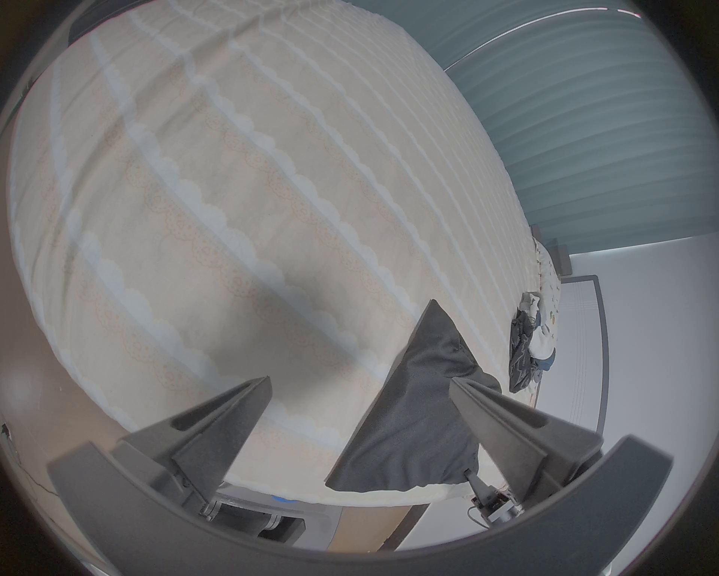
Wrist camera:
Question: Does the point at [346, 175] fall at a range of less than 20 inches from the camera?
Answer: Yes.

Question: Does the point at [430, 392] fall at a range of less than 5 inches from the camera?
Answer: No.

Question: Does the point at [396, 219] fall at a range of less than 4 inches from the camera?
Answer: No.

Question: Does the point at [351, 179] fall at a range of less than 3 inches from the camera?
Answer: No.

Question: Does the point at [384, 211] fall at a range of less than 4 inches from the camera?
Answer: No.

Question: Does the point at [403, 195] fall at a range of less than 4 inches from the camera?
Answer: No.

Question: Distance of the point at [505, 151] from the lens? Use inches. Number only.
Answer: 37.8

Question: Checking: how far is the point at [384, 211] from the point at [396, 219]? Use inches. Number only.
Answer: 0.7

